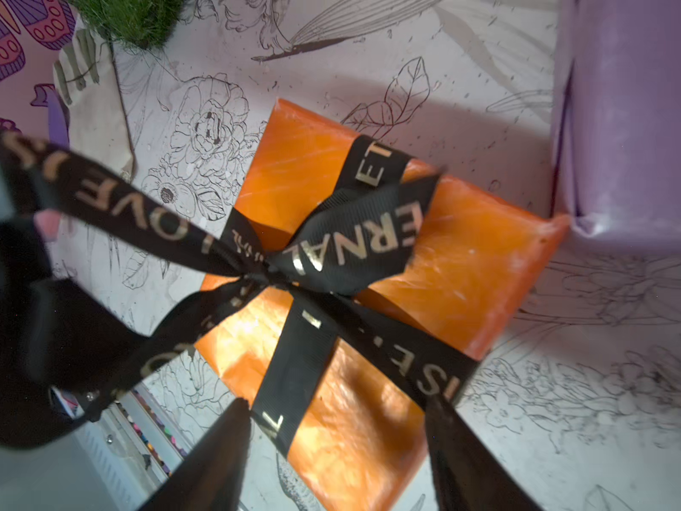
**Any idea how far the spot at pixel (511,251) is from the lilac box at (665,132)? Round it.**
5 centimeters

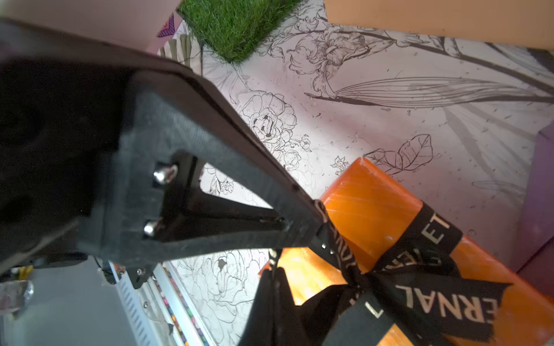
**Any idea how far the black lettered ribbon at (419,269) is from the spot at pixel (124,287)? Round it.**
46 centimeters

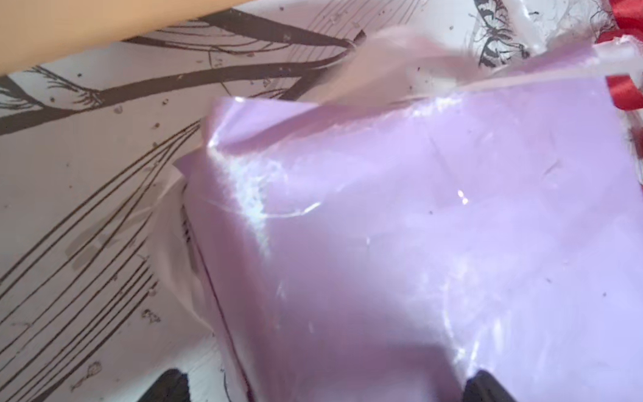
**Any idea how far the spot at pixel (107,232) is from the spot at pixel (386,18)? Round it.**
16 centimeters

